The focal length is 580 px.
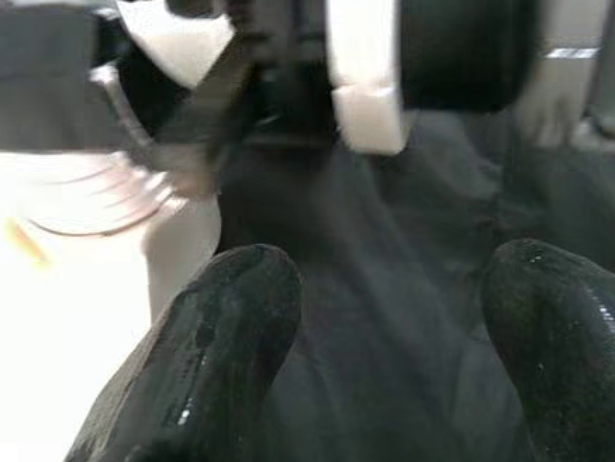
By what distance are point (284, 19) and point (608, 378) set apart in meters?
0.063

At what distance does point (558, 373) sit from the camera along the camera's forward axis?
70 mm

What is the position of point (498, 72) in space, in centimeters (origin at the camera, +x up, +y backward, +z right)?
(2.4, -8.6, 2.9)

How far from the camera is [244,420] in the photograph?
69 millimetres

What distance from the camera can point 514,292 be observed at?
82 mm

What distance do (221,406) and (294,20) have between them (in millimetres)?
54

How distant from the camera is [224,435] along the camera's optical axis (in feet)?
0.210

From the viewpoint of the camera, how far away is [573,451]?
2.58 inches

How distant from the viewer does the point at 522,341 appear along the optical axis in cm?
8.0

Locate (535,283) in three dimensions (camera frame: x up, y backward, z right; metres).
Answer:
(-0.007, -0.077, 0.031)

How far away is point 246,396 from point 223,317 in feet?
0.033

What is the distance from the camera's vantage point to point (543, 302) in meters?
0.075

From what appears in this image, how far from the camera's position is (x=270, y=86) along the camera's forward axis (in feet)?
0.300

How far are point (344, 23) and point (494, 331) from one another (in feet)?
0.176

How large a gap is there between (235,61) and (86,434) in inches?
2.21

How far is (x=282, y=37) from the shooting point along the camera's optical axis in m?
0.085

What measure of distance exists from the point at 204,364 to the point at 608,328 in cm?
4.7

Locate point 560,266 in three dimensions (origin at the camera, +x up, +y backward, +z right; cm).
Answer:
(-0.5, -7.5, 3.4)
